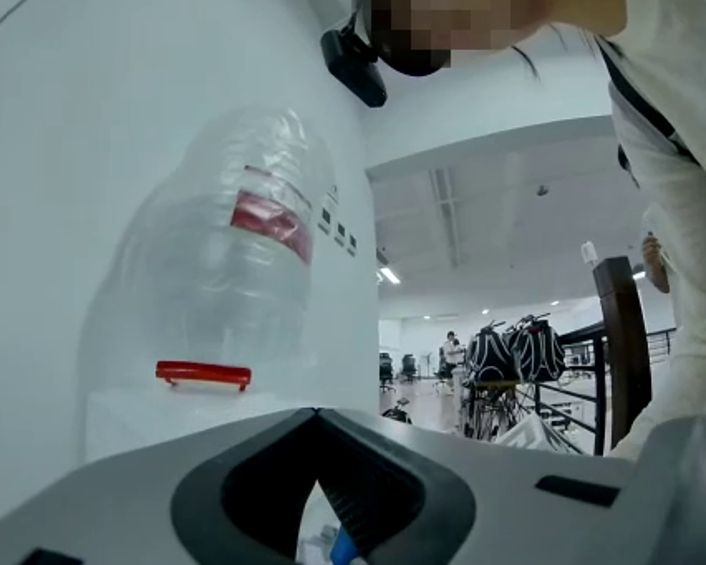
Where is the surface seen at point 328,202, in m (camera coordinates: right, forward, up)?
(-0.098, 1.022, 0.337)

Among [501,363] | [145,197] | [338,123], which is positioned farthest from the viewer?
[501,363]

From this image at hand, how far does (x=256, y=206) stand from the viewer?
294 millimetres

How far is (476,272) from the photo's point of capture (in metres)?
5.350

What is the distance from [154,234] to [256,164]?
0.551 ft

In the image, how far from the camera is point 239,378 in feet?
0.867

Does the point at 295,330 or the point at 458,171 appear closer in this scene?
the point at 295,330

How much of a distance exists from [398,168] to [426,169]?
204 millimetres

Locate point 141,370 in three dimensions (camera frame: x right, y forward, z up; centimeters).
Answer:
(-28.6, 26.0, -12.2)

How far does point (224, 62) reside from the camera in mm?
506

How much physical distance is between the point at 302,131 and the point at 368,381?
3.799 feet

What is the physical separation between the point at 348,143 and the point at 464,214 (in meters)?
3.068

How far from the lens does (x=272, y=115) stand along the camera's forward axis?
354 millimetres

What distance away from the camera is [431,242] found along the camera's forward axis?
14.992ft

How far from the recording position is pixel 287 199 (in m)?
0.333

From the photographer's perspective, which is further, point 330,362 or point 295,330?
point 330,362

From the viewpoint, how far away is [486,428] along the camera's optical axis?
102.34 inches

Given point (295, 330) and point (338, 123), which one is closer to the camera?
point (295, 330)

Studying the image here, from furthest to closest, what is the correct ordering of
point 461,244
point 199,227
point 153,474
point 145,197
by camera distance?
point 461,244 > point 145,197 > point 199,227 > point 153,474

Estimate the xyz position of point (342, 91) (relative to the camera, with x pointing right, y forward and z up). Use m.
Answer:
(-0.041, 1.364, 1.212)

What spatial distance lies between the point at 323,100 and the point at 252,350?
1.291 m

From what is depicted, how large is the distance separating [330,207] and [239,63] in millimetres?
628

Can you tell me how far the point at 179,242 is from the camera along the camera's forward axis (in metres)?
0.265
